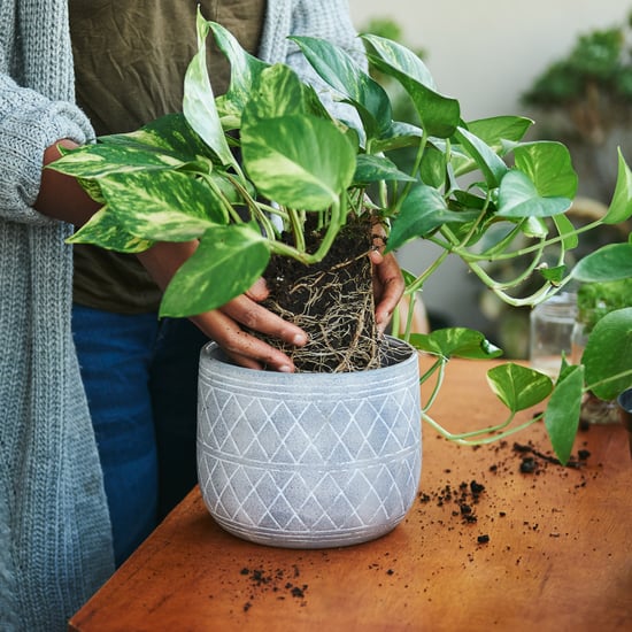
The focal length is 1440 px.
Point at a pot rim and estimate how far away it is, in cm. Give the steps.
Position in the image: (393, 346)
Endpoints: (200, 367), (416, 360)
Apparent size = √((416 − 200)² + (367 − 360)²) = 216 px
Actual size ≈ 18.1 cm
Distance from the camera = focal length × actual size / apparent size = 1440 × 18.1 / 216 = 120.7 cm
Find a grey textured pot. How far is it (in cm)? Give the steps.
Position in the image: (308, 451)
Endpoints: (198, 455), (418, 446)
Apparent size = √((418 − 198)² + (455 − 446)²) = 220 px
Actual size ≈ 17.5 cm
Distance from the camera = focal length × actual size / apparent size = 1440 × 17.5 / 220 = 114.5 cm
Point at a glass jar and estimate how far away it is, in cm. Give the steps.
Position in the image: (552, 332)
Endpoints: (542, 372), (562, 292)
Apparent size = √((562 − 542)² + (372 − 292)²) = 82 px
Actual size ≈ 9.7 cm
Distance from the camera = focal length × actual size / apparent size = 1440 × 9.7 / 82 = 170.3 cm
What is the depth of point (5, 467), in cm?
142.3
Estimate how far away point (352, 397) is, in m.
1.126
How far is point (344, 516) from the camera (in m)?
1.146
